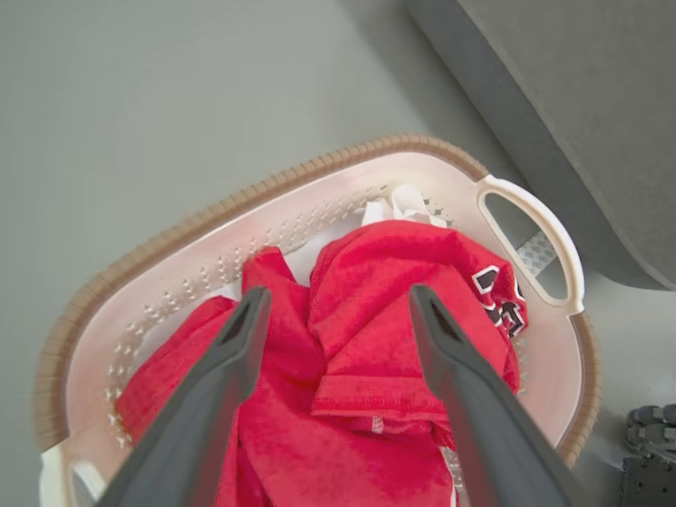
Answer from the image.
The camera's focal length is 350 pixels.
Q1. Estimate depth: pixel (384, 160). In mm, please. Answer in a sentence.
A1. Pixel (384, 160) appears at a camera distance of 244 millimeters.

Q2. Can you tell how far pixel (16, 172) is from the camera, in mm? Answer in a sentence.
A2. Along the camera's viewing axis, pixel (16, 172) is 273 millimeters out.

Q3. What distance is pixel (660, 225) from the camera at, in mm? Answer in a sentence.
A3. The distance between the camera and pixel (660, 225) comes out to 311 millimeters.

Q4. Depth estimate for pixel (3, 398), please. In mm, please. Answer in a sentence.
A4. The camera is separated from pixel (3, 398) by 225 millimeters.

Q5. I want to know how far pixel (619, 390) is from the camera. In mm, please. Answer in a sentence.
A5. The distance from the camera to pixel (619, 390) is 437 millimeters.

Q6. In three-dimensional space, how far apart are pixel (660, 225) and pixel (16, 172), in mm? Answer in a sentence.
A6. The distance of pixel (660, 225) from pixel (16, 172) is about 566 millimeters.

Q7. Pixel (343, 396) or pixel (173, 279): which one is farther away from the camera? Answer in a sentence.
A7. Of pixel (343, 396) and pixel (173, 279), the camera is farther from pixel (173, 279).

